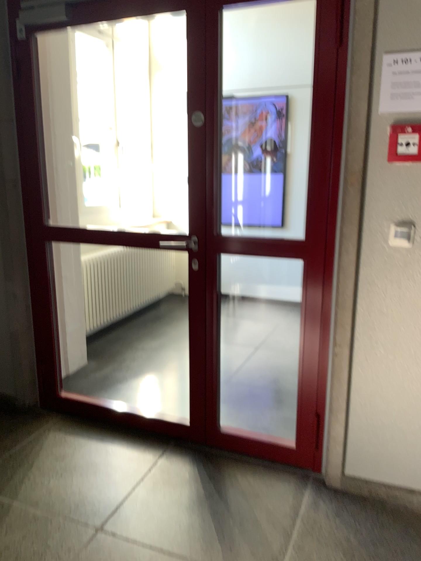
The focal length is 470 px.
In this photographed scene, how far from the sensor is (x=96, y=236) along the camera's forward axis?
247cm

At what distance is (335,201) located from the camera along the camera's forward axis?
1.94 metres

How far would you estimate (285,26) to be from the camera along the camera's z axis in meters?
4.41

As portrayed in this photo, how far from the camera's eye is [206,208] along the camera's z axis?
7.05 ft

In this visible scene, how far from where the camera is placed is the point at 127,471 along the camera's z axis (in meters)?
2.24

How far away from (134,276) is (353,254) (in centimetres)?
291

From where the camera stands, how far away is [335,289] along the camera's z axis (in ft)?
6.45

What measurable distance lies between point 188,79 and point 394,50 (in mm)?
836

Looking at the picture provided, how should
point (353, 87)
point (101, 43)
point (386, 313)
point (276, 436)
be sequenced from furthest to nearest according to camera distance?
point (101, 43) > point (276, 436) > point (386, 313) > point (353, 87)

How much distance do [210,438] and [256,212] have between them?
2.91 metres

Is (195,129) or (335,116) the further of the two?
(195,129)

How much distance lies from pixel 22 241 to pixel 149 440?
1.28m

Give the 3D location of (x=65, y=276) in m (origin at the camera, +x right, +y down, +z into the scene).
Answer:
(-0.95, -0.02, 3.06)

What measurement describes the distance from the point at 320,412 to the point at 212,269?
819mm

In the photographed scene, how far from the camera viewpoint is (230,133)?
4742mm

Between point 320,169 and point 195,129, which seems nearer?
point 320,169

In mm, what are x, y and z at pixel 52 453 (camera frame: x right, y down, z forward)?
(-800, 882, 2377)

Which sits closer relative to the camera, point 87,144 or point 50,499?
point 50,499

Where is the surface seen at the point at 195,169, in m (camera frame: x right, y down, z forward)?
(-0.07, -0.50, 2.12)

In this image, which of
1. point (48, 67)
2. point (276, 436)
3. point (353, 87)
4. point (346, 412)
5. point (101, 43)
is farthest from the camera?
point (101, 43)

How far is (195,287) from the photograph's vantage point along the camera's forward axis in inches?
88.8

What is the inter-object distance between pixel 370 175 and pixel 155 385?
1923mm

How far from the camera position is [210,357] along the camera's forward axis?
231 cm
